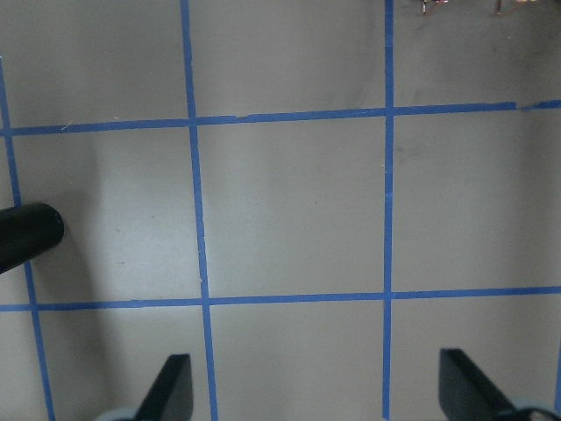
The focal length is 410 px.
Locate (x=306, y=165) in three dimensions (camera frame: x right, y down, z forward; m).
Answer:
(0.026, -0.054, 0.512)

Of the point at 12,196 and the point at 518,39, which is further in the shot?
the point at 12,196

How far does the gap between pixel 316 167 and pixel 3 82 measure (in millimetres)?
407

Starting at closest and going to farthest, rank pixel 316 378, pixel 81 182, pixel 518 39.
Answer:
pixel 518 39 → pixel 81 182 → pixel 316 378

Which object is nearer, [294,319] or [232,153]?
[232,153]

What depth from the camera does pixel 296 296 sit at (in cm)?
54.3

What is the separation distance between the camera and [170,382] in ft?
0.401

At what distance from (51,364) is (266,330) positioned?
31.3 centimetres

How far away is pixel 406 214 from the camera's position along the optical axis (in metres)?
0.519

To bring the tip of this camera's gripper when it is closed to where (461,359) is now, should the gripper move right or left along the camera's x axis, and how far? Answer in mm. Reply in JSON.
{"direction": "right", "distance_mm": 47}

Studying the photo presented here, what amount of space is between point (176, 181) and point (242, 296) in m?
0.176

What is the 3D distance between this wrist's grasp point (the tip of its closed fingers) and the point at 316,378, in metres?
0.443

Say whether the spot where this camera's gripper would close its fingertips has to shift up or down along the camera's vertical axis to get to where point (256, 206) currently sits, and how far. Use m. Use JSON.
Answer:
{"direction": "up", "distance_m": 0.062}

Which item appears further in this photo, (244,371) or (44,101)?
(244,371)

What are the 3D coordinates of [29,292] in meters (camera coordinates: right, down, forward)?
(-0.353, 0.116, 0.555)

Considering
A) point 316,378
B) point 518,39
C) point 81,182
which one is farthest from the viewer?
point 316,378

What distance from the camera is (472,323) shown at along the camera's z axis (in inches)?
21.37

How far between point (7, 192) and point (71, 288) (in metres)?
0.152

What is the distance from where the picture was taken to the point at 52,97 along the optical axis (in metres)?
0.506

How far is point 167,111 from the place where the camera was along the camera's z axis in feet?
1.656

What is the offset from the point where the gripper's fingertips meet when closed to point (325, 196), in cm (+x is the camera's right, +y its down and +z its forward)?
(4.0, -7.5, 35.8)

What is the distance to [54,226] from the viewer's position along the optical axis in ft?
1.700

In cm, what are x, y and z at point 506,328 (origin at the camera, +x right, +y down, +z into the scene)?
(29.6, 16.2, 54.3)

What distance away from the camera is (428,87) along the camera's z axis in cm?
49.0

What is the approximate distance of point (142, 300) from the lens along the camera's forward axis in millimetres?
552

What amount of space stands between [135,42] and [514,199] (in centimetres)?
50.9

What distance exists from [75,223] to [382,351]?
1.466ft
